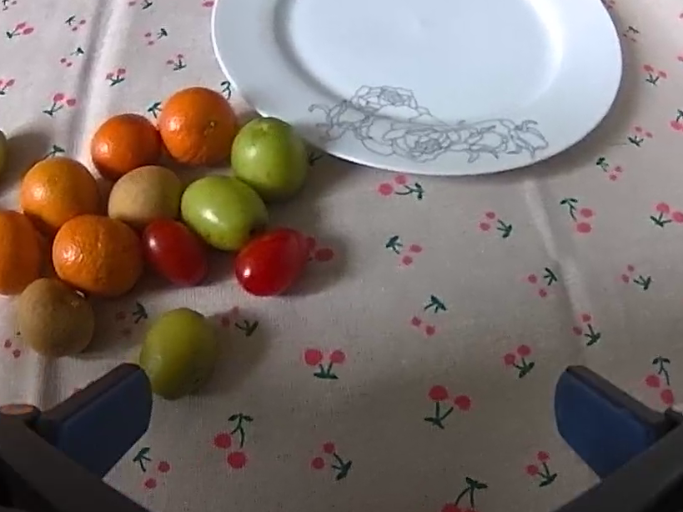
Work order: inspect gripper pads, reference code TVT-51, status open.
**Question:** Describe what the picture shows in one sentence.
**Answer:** Small orange, green, red and brown fruits lie on a cherry-patterned cloth beside a white plate with a floral design, with two dark gripper fingers at the bottom edge.

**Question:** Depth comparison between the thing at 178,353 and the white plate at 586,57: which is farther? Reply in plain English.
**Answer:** the white plate

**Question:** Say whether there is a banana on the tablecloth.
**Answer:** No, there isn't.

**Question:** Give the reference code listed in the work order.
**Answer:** TVT-51

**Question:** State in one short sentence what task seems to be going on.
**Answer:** A gripper seems to be about to pick up small fruits, perhaps to put them on the plate.

